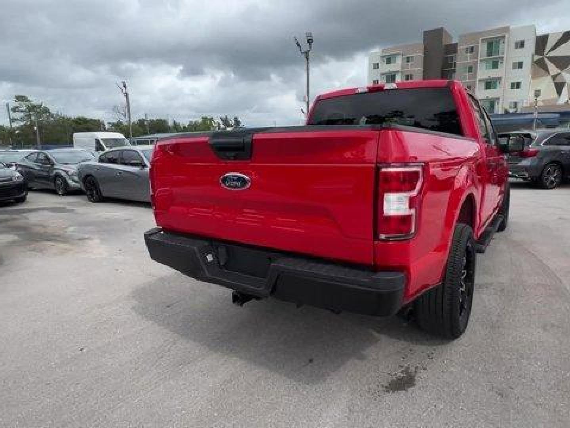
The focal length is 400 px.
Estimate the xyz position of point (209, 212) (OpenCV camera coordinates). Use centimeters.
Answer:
(-51, -1, 276)

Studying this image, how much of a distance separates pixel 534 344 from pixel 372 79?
196ft

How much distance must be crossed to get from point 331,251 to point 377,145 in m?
0.63

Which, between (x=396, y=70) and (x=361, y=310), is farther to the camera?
(x=396, y=70)

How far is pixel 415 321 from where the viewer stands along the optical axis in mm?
2971

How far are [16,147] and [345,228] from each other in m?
75.6

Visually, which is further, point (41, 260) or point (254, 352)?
point (41, 260)

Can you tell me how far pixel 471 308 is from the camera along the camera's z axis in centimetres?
338

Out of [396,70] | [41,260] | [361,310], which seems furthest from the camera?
[396,70]

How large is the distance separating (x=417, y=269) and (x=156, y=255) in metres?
1.91

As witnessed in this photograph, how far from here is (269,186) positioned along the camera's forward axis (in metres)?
2.34

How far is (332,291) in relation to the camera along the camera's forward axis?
2.08 meters

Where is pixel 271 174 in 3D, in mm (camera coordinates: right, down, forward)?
(-75, -228, 2321)

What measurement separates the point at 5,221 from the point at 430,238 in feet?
28.2

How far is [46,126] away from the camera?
72.8 m

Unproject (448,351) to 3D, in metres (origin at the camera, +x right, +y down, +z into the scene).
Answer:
(1.16, 0.97, 2.78)

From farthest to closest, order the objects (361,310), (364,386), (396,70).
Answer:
(396,70), (364,386), (361,310)

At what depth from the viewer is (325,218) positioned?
7.09 ft

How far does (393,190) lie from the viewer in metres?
1.93

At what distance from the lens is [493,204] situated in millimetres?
4508

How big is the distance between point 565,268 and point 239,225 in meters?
3.95

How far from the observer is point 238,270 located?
2681mm

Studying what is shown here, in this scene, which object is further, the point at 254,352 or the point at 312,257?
the point at 254,352
